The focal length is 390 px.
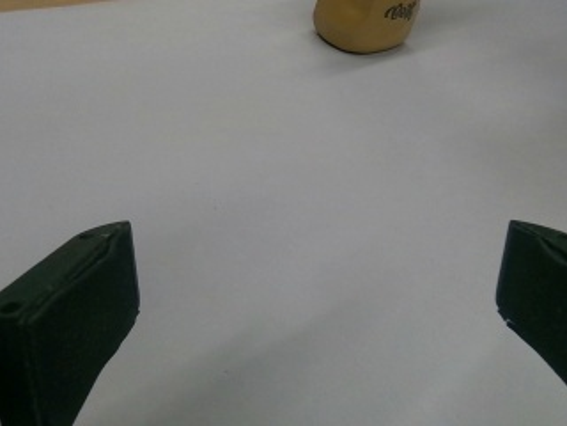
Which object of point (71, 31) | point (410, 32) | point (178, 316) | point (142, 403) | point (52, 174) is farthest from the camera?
point (410, 32)

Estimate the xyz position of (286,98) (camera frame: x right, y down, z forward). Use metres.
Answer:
(0.002, -0.075, 0.253)

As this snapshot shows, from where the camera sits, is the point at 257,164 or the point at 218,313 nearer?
the point at 218,313

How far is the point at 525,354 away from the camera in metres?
0.144

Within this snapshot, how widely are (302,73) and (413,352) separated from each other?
0.208 metres

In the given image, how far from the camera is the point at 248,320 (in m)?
0.142

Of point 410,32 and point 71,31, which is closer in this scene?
point 71,31

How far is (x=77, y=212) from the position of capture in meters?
0.168

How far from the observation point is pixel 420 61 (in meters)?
0.315

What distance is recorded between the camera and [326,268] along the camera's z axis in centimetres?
16.1

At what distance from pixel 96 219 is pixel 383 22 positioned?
0.815 feet

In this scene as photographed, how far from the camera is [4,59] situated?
25.0 cm

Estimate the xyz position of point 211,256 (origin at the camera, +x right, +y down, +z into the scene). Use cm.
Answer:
(-3.0, 1.8, 16.0)

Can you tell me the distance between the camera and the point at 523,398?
132mm

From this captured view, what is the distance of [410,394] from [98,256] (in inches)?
4.30

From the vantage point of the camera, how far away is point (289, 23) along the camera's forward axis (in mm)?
339

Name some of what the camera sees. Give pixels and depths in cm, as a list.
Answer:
- cup (362, 22): 28.9 cm

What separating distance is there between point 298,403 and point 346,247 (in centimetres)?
7.0
